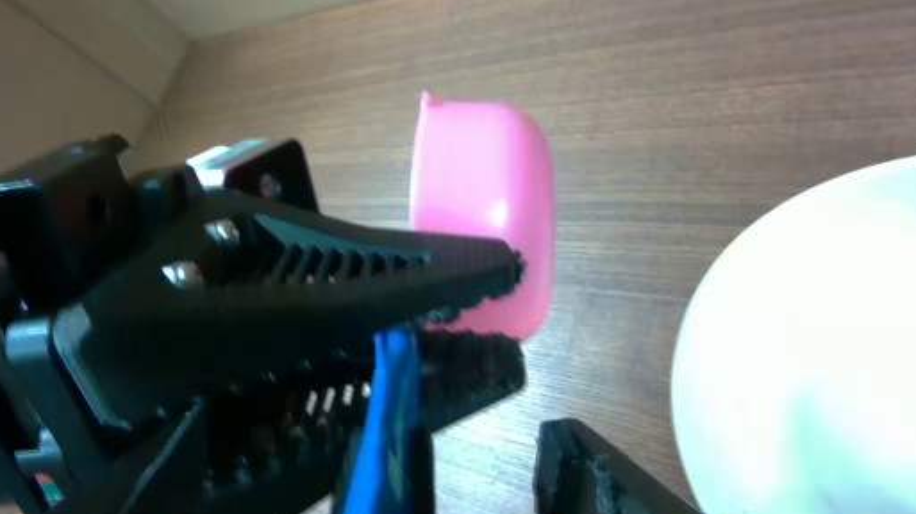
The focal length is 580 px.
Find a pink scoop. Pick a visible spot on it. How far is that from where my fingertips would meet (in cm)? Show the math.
Where the fingertips would meet: pixel (378, 445), depth ≈ 9.5 cm
Pink scoop: pixel (482, 182), depth ≈ 13.0 cm
Forward = object depth − fingertip depth = 13.0 − 9.5 = 3.5 cm
Right of the fingertips ≈ 2.3 cm
Down from the fingertips ≈ -4.6 cm
Straight-line distance = √(forward² + right² + down²) = √(3.5² + 2.3² + (-4.6)²) = 6.2 cm
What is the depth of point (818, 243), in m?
0.208
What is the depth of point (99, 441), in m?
0.101
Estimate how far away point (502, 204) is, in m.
0.127
